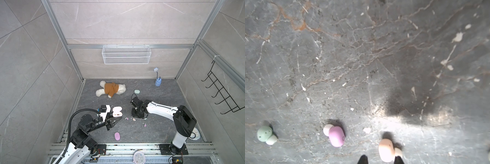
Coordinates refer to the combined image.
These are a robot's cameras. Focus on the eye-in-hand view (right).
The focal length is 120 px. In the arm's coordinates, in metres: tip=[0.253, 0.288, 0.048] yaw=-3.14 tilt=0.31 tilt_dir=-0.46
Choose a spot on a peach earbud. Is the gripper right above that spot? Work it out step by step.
Peach earbud: at (386, 150)
Going straight down, the gripper lands at: (389, 131)
Offset right in the picture ~ -0.001 m
Offset up in the picture ~ -0.014 m
Picture right, in the arm's axes = (cos(yaw), sin(yaw)) = (cos(-3.14), sin(-3.14)) = (-1.000, -0.002)
Picture up, in the arm's axes = (-sin(yaw), cos(yaw)) = (0.002, -1.000)
Move = offset right * picture right + offset up * picture up = -0.001 * (-1.000, -0.002) + (-0.014) * (0.002, -1.000) = (0.001, 0.014) m
Goal = tip + move = (0.253, 0.288) + (0.001, 0.014) = (0.254, 0.302) m
Length of the move = sqrt(0.001**2 + 0.014**2) = 0.014 m
Lined up (within 0.02 m)? 0.014 < 0.02, so yes
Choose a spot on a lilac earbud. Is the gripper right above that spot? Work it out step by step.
Lilac earbud: at (336, 136)
Going straight down, the gripper lands at: (389, 131)
Offset right in the picture ~ -0.055 m
Offset up in the picture ~ -0.007 m
Picture right, in the arm's axes = (cos(yaw), sin(yaw)) = (cos(-3.14), sin(-3.14)) = (-1.000, -0.002)
Picture up, in the arm's axes = (-sin(yaw), cos(yaw)) = (0.002, -1.000)
Move = offset right * picture right + offset up * picture up = -0.055 * (-1.000, -0.002) + (-0.007) * (0.002, -1.000) = (0.055, 0.007) m
Goal = tip + move = (0.253, 0.288) + (0.055, 0.007) = (0.308, 0.295) m
Length of the move = sqrt(0.055**2 + 0.007**2) = 0.055 m
Lined up (within 0.02 m)? 0.055 >= 0.02, so no
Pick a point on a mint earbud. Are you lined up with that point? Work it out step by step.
Mint earbud: at (264, 134)
Going straight down, the gripper lands at: (389, 131)
Offset right in the picture ~ -0.170 m
Offset up in the picture ~ -0.028 m
Picture right, in the arm's axes = (cos(yaw), sin(yaw)) = (cos(-3.14), sin(-3.14)) = (-1.000, -0.002)
Picture up, in the arm's axes = (-sin(yaw), cos(yaw)) = (0.002, -1.000)
Move = offset right * picture right + offset up * picture up = -0.170 * (-1.000, -0.002) + (-0.028) * (0.002, -1.000) = (0.170, 0.028) m
Goal = tip + move = (0.253, 0.288) + (0.170, 0.028) = (0.423, 0.316) m
Length of the move = sqrt(0.170**2 + 0.028**2) = 0.172 m
Lined up (within 0.02 m)? 0.172 >= 0.02, so no
